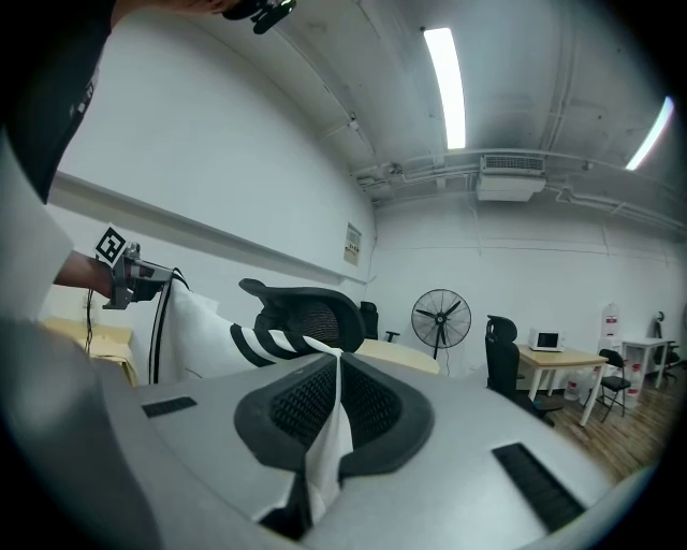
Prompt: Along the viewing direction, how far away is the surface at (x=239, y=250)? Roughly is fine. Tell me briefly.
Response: Around 1.2 m.

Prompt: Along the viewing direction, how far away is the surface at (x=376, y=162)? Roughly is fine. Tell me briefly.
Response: Around 2.0 m.

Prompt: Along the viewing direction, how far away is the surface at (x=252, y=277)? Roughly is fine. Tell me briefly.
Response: Around 1.3 m.

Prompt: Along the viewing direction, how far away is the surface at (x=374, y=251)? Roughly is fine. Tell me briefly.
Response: Around 3.0 m.

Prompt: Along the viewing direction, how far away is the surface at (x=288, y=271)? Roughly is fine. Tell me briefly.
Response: Around 1.6 m.

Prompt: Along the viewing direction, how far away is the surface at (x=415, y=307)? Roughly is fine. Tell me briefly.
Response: Around 2.2 m.

